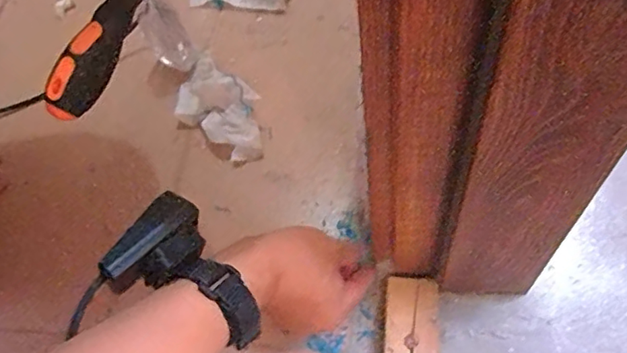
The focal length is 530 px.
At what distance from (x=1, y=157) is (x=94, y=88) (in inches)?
13.72

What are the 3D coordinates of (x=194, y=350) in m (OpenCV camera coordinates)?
(-0.067, 0.099, 0.304)

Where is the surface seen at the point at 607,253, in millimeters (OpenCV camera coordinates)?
(271, 71, 466)

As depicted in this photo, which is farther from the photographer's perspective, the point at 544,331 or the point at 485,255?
the point at 544,331

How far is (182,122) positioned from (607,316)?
0.468 meters

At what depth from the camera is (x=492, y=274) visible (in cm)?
41.9

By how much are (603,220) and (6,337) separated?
0.557m

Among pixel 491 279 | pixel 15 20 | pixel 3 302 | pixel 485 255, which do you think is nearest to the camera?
pixel 485 255

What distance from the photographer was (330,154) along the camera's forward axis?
0.586 meters

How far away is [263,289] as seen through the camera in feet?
1.238

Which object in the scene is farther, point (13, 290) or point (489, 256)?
point (13, 290)

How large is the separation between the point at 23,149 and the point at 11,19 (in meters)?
0.200

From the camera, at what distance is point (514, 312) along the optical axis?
444 millimetres

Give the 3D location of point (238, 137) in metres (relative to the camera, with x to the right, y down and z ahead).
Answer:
(-0.076, -0.040, 0.554)

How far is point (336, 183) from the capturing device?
55.6 centimetres

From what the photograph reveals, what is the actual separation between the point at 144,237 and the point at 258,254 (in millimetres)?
79

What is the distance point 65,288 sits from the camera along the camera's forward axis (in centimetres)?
51.9

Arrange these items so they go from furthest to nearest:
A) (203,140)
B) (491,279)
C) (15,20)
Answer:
1. (15,20)
2. (203,140)
3. (491,279)

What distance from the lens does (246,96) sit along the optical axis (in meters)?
0.562

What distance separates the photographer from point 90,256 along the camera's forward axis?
54.1 centimetres

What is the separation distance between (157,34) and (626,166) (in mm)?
528

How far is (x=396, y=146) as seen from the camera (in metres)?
0.300

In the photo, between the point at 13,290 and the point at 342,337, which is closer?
the point at 342,337
